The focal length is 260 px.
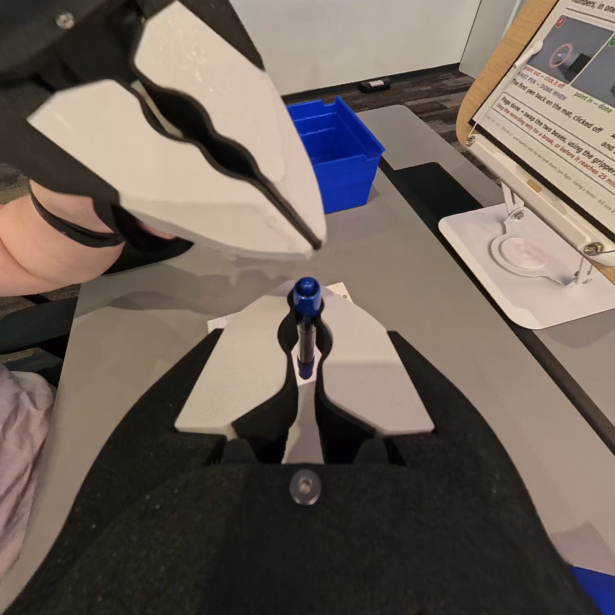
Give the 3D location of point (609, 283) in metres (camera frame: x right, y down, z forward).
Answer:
(0.421, -0.034, 0.360)

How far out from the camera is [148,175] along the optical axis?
0.074 metres

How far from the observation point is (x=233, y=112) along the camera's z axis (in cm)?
7.8

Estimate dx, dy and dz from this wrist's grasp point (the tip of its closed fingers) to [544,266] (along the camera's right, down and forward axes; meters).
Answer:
(0.344, -0.050, 0.232)

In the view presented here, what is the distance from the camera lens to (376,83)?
95.18 inches

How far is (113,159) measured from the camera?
75 millimetres

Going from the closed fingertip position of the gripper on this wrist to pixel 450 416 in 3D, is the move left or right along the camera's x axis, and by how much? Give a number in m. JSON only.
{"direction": "right", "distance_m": 0.037}

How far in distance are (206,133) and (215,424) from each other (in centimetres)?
9.1

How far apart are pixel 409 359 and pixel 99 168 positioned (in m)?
0.109

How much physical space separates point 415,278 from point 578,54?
0.259 m

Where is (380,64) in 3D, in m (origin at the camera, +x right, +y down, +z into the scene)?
(0.681, -2.283, 2.421)

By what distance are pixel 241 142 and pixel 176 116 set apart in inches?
1.33

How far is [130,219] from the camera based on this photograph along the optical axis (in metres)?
0.096

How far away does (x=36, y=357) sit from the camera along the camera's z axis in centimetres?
58.8

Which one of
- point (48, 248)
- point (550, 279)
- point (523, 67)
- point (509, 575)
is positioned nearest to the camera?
point (509, 575)

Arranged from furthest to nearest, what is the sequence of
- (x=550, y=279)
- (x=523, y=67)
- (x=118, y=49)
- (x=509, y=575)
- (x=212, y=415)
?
(x=550, y=279)
(x=523, y=67)
(x=118, y=49)
(x=212, y=415)
(x=509, y=575)

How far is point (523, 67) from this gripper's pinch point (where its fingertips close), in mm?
372

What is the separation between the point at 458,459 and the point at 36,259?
1.176ft

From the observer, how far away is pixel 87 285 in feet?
1.360

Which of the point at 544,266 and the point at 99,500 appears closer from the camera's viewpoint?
the point at 99,500

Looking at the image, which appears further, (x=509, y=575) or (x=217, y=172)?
(x=217, y=172)

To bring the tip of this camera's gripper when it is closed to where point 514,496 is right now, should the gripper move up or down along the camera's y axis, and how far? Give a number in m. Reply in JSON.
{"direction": "down", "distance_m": 0.048}

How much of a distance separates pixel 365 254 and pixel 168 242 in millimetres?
344

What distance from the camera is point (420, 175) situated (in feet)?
1.707

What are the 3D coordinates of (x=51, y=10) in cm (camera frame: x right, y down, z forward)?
(-7.8, -9.1, 7.9)

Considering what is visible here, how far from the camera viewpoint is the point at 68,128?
7.7 centimetres
